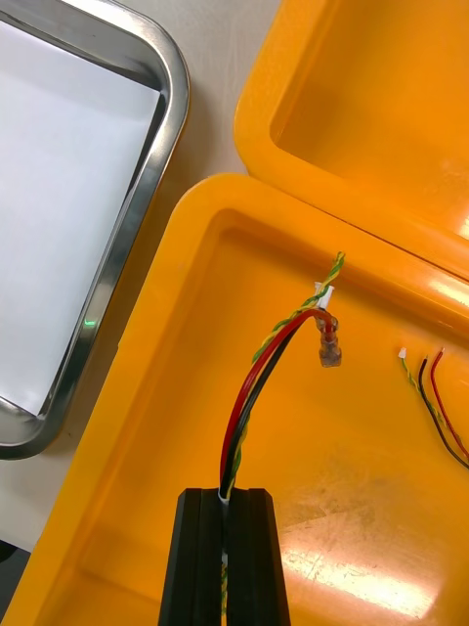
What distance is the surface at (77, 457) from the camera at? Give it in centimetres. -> 18.8 cm
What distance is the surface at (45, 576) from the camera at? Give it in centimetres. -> 20.1 cm
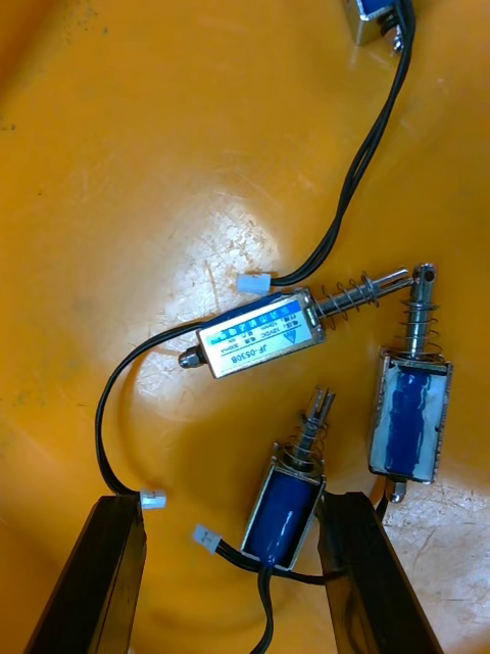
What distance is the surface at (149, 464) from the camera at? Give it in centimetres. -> 12.7 cm
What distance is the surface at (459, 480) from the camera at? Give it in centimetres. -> 11.1 cm
